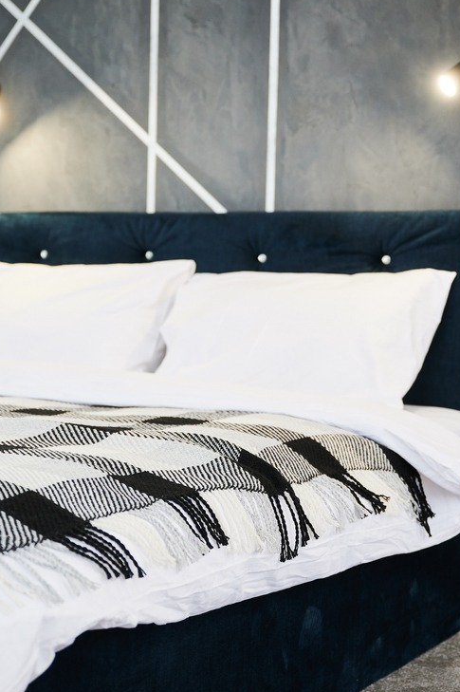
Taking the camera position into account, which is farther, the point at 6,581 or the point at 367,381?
the point at 367,381

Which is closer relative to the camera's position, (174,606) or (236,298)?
(174,606)

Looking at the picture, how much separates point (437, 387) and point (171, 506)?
63.7 inches

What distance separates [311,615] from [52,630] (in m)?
0.80

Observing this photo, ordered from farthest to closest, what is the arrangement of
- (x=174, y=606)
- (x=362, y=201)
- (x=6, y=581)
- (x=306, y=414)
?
(x=362, y=201) → (x=306, y=414) → (x=174, y=606) → (x=6, y=581)

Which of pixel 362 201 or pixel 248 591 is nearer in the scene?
pixel 248 591

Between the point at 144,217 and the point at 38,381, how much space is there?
107 centimetres

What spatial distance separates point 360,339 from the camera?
9.72 ft

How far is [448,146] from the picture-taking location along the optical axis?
3340 mm

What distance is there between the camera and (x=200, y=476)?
1831 millimetres

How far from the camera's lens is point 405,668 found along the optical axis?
256cm

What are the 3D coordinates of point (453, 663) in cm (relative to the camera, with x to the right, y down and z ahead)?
(48, 67, 262)

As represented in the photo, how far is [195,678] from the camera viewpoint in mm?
1805

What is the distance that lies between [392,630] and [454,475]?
14.3 inches

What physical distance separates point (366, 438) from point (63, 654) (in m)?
0.96

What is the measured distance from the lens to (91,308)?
3.35 metres

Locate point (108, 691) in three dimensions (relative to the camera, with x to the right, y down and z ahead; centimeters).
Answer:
(-16, 45, 161)

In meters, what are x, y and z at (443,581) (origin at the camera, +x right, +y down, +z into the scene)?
(0.47, 0.52, 2.72)

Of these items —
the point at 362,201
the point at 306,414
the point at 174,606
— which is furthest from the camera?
the point at 362,201

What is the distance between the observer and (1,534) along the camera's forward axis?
145 cm

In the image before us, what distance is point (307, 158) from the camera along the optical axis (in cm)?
352

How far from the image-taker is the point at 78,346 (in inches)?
129

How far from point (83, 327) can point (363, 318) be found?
78cm
